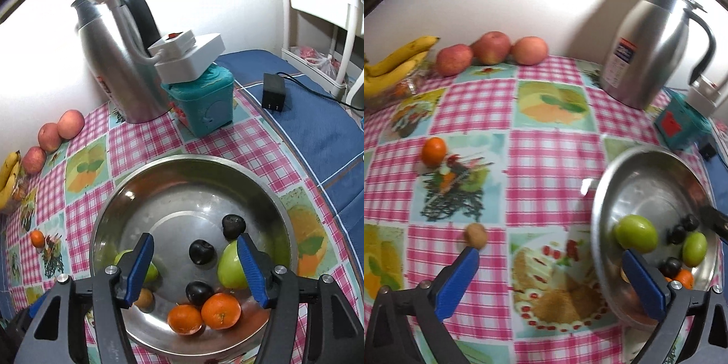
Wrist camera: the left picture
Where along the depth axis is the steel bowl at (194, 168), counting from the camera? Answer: Roughly 8.0 in from the viewpoint.
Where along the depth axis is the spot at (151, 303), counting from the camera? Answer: Roughly 6.7 in from the viewpoint.
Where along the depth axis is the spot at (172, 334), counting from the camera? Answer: Roughly 5.5 in from the viewpoint.
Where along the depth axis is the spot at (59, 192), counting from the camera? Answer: Roughly 11.5 in from the viewpoint.
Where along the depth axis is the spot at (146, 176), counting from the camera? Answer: Roughly 8.4 in from the viewpoint.
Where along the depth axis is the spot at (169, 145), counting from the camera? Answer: Roughly 10.3 in from the viewpoint.
